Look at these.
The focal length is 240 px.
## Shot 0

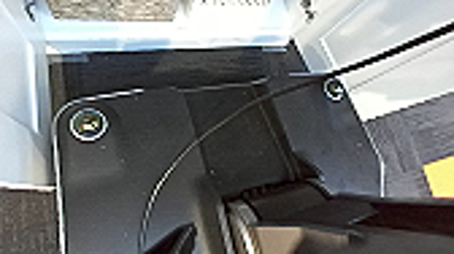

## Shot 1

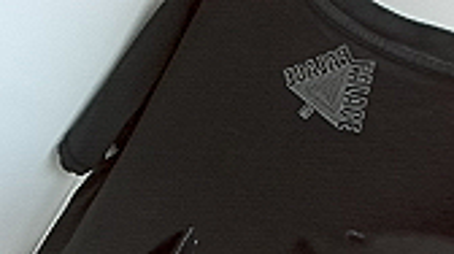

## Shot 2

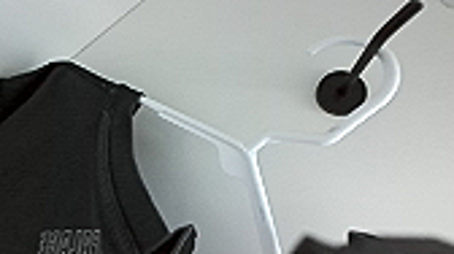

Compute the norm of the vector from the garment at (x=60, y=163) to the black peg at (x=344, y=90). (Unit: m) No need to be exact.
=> 0.25 meters
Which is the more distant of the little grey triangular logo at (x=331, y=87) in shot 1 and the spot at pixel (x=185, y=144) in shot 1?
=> the spot at pixel (x=185, y=144) in shot 1
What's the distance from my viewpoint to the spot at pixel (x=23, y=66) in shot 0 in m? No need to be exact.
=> 0.45 meters
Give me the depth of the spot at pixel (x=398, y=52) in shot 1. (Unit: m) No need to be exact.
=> 0.17 meters
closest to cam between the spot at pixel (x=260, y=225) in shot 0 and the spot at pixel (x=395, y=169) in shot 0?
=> the spot at pixel (x=260, y=225) in shot 0
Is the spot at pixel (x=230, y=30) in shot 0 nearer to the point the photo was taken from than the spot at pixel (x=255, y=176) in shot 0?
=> nope
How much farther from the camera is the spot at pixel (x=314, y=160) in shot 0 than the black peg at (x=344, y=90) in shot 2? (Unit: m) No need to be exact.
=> 0.30 meters
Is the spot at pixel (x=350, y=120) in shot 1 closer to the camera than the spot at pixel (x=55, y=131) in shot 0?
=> yep
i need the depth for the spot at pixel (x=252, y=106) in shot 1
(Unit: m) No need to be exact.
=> 0.23 meters
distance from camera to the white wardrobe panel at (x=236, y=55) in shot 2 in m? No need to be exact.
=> 0.26 meters
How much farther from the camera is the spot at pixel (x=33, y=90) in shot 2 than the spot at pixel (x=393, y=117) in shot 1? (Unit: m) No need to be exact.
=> 0.07 meters
